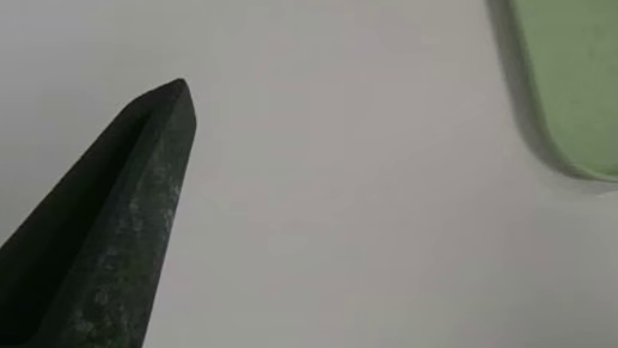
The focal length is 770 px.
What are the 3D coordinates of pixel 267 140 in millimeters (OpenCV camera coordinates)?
(-16, -14, 324)

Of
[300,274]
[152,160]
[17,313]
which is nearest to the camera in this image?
[17,313]

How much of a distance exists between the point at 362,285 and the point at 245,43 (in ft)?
0.367

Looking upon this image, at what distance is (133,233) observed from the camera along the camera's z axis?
0.326ft

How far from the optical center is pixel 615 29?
338 millimetres

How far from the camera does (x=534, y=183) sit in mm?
329

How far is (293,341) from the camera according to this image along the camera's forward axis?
31.6cm

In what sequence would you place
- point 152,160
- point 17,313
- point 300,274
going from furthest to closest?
point 300,274 > point 152,160 > point 17,313

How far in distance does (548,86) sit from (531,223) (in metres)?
0.061

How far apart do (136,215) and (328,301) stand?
0.737 ft

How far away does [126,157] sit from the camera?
0.106 m

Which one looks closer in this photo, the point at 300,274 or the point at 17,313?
the point at 17,313

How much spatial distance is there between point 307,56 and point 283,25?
0.66 inches

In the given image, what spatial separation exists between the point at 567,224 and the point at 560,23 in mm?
91

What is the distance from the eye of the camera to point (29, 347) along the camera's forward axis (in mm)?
78

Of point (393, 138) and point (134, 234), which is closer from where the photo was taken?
point (134, 234)

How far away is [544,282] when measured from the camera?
325 millimetres

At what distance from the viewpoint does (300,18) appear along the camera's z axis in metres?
0.331

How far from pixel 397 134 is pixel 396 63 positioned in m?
0.031

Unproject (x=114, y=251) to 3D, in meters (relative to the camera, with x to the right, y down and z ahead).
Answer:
(-0.022, 0.009, 0.093)

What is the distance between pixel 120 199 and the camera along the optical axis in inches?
3.79

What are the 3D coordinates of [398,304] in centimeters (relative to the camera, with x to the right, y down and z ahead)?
(3.8, 5.4, 32.0)

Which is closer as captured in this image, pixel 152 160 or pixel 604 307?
pixel 152 160
